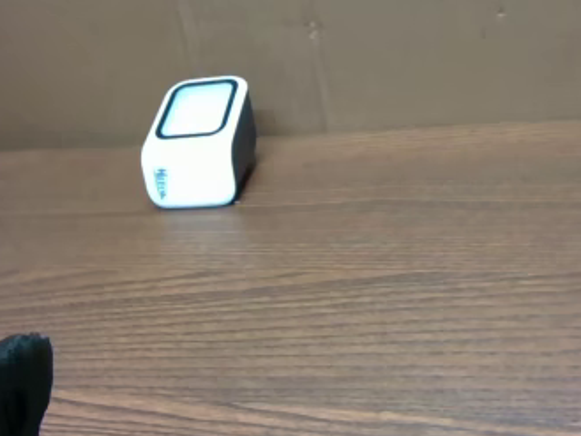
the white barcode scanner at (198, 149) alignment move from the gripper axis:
left by 117 millimetres / down by 137 millimetres
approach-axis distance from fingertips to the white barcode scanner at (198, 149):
399 millimetres
